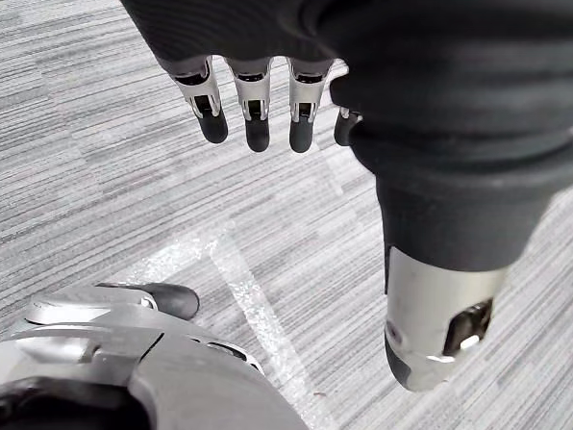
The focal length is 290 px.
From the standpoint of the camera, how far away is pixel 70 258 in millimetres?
470

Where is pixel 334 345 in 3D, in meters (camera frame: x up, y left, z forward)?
(-0.263, -0.096, 0.581)

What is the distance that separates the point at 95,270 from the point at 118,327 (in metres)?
0.36

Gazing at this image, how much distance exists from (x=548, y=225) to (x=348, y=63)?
1025 millimetres

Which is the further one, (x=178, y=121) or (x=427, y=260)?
(x=178, y=121)

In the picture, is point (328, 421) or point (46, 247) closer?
point (46, 247)

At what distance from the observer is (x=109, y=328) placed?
0.587 feet

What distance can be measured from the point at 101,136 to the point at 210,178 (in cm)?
19.3

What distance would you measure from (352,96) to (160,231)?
1.682 ft

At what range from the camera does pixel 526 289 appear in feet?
2.44

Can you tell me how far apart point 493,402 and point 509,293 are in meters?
0.26

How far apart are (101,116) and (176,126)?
0.12m

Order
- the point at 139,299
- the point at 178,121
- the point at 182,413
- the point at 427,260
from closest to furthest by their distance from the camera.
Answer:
1. the point at 427,260
2. the point at 182,413
3. the point at 139,299
4. the point at 178,121

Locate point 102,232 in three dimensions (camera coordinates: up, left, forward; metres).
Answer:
(-0.029, 0.308, 0.488)

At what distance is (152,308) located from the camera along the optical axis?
357mm

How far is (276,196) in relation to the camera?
583 mm

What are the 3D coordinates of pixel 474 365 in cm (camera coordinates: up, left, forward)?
(-34.7, -43.5, 66.6)

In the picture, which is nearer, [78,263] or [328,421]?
[78,263]

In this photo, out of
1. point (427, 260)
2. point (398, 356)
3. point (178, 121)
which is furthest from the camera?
point (178, 121)

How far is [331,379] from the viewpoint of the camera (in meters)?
0.57

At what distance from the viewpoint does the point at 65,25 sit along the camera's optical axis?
0.51 m

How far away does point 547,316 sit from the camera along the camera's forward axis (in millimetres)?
761

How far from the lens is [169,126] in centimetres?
54.0
